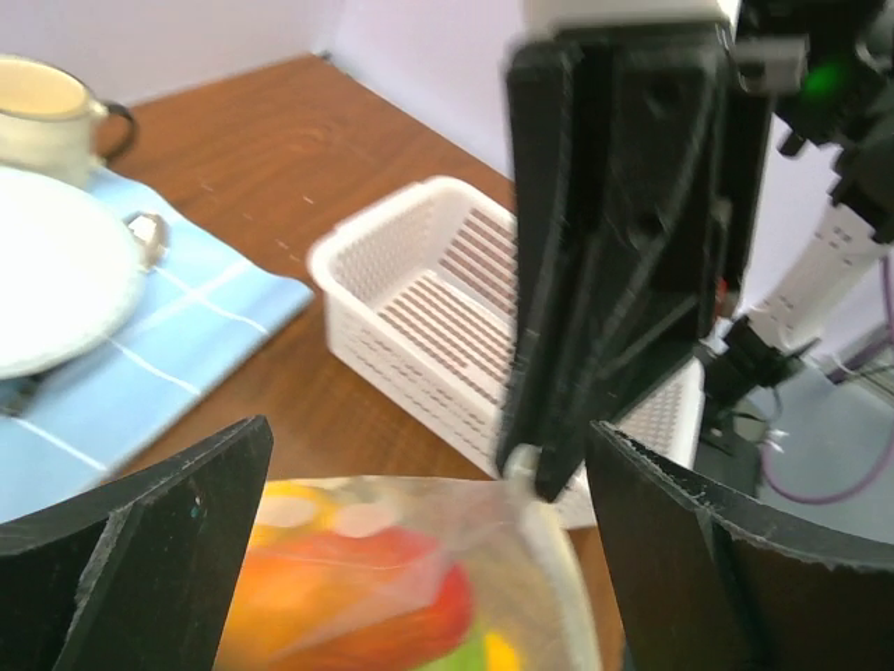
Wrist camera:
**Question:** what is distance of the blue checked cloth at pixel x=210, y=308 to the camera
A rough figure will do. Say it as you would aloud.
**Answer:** Four hundred seventy-four millimetres.

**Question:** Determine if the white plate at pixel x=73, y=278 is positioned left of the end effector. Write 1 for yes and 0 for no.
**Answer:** 1

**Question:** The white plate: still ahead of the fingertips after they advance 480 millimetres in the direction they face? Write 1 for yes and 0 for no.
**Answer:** 0

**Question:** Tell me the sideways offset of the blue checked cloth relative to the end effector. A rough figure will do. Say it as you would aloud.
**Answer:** Left by two hundred five millimetres.

